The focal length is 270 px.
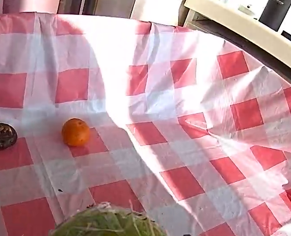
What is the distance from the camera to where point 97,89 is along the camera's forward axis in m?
0.441

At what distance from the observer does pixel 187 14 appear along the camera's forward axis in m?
0.762

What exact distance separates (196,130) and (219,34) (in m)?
0.337

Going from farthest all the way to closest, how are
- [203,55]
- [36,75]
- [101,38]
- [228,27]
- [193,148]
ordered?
1. [228,27]
2. [203,55]
3. [193,148]
4. [101,38]
5. [36,75]

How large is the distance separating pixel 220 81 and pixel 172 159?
206 millimetres

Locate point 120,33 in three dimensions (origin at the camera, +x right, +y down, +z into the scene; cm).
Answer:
(-3.6, -13.7, 42.0)

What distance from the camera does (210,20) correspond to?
73.3cm

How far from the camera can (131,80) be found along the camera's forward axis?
471 millimetres

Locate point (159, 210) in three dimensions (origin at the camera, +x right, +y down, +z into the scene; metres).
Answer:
(0.020, 0.120, 0.339)

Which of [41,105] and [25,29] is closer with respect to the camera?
[25,29]

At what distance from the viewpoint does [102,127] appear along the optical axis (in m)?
0.438

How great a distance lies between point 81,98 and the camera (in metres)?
0.433

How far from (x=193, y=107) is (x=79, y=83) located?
22.8cm

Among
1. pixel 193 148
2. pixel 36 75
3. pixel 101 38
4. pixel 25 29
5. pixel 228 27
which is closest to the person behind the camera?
pixel 25 29

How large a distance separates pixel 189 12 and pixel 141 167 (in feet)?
1.780

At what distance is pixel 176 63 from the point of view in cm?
50.5

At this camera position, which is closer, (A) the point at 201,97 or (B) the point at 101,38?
(B) the point at 101,38

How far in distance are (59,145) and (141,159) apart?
0.124 meters

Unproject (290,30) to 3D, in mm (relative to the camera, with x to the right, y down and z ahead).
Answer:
(458, -295, 745)

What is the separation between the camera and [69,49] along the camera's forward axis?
14.90 inches

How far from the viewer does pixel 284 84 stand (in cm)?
47.1

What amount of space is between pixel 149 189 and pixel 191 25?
1.827 feet

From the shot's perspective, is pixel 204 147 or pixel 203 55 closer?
pixel 204 147
